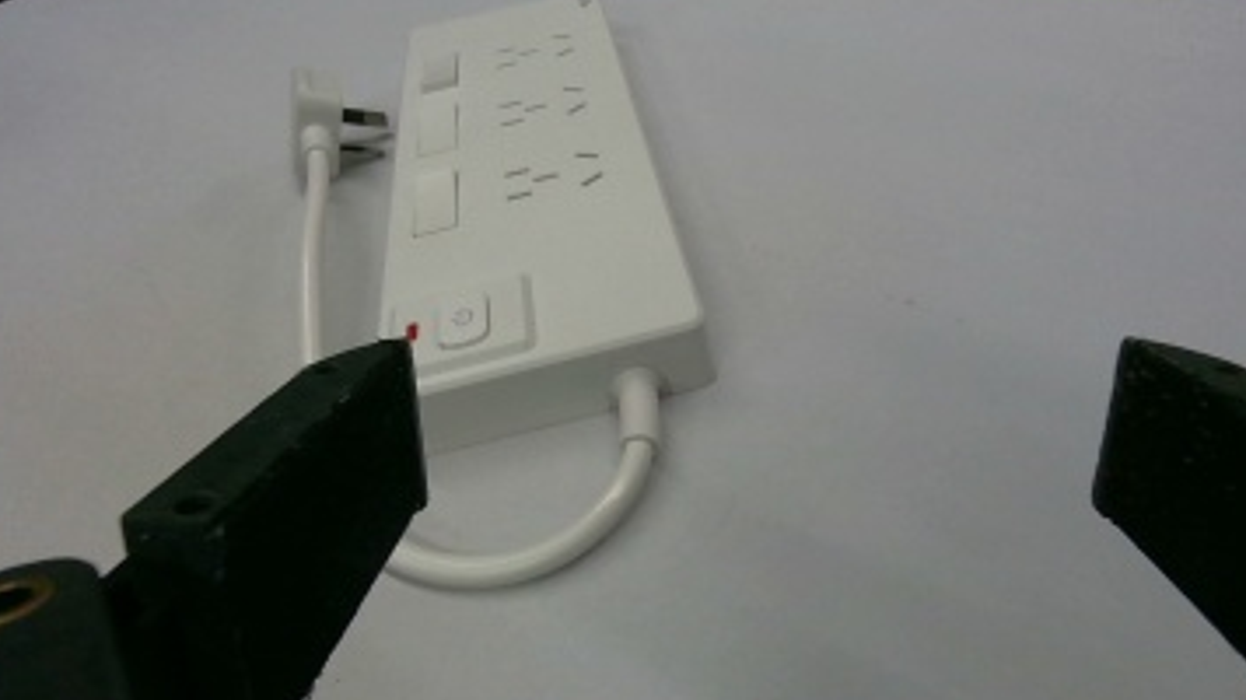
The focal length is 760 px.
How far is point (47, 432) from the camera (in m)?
0.226
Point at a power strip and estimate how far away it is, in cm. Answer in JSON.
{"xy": [537, 295], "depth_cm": 20.6}
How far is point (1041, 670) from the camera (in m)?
0.149
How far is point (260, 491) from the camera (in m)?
0.063
